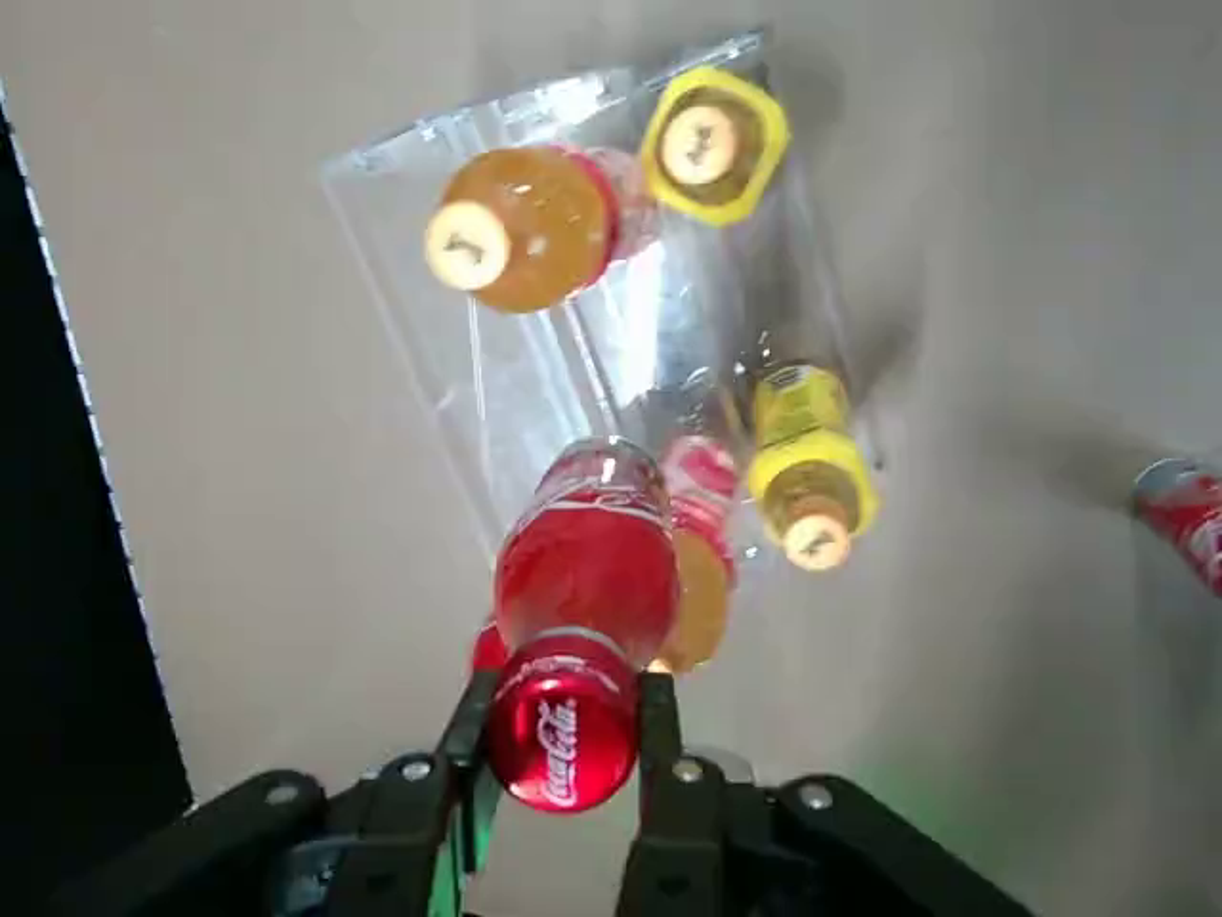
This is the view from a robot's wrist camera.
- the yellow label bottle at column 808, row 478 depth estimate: 37.0 cm
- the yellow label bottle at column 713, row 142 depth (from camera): 28.8 cm
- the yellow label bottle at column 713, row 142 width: 5.9 cm
